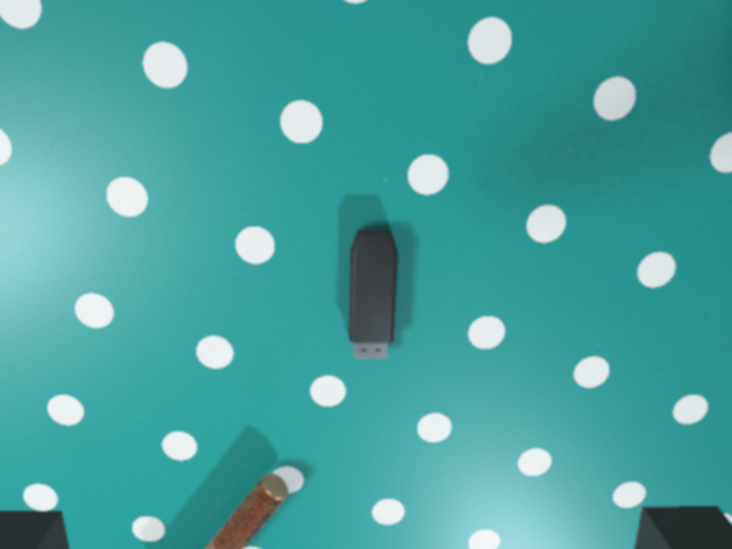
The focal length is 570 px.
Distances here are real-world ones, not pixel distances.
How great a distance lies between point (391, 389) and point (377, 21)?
0.128m

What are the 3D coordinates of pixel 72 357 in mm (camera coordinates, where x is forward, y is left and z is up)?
(207, 106, -30)

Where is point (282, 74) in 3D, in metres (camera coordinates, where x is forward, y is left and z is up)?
(0.175, 0.026, 0.061)

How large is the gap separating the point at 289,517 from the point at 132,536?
6.6 cm

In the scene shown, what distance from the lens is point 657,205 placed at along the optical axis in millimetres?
195

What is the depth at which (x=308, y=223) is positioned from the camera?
19.2 cm

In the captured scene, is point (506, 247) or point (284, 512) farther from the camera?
point (284, 512)

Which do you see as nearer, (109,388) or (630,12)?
(630,12)

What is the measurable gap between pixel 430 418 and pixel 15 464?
16.3 centimetres

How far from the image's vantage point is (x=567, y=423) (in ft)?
0.740

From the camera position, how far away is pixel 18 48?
0.169m

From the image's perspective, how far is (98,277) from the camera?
0.643 feet

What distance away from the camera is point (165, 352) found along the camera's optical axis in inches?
8.16

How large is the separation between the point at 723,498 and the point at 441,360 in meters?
0.137

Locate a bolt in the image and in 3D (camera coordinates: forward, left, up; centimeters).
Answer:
(241, 525), at (21.9, 4.8, -9.6)

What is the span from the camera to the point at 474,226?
0.195m

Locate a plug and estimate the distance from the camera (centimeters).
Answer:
(372, 292), 19.2 centimeters

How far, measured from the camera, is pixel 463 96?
0.179 meters

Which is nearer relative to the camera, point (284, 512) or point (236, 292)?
point (236, 292)
